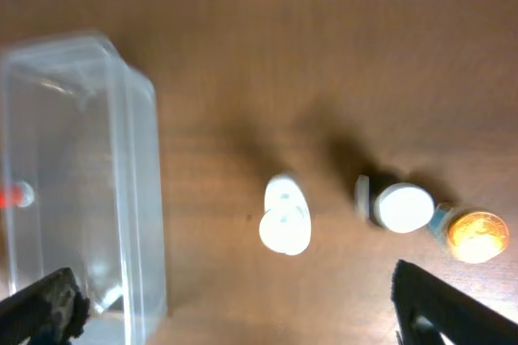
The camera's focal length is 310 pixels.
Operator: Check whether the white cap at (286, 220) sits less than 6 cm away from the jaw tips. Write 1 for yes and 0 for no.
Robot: 0
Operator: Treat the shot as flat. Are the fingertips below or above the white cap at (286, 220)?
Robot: In the shot, the fingertips are below the white cap at (286, 220).
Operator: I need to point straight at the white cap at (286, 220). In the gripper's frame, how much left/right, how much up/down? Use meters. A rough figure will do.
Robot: You'd move 0.04 m to the right and 0.04 m down.
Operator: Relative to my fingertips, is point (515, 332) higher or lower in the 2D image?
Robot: Point (515, 332) is lower in the 2D image.
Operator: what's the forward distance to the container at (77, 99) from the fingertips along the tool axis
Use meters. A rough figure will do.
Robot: 0.33 m or so.
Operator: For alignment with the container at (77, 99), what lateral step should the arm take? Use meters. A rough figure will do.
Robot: Close to 0.19 m to the left.
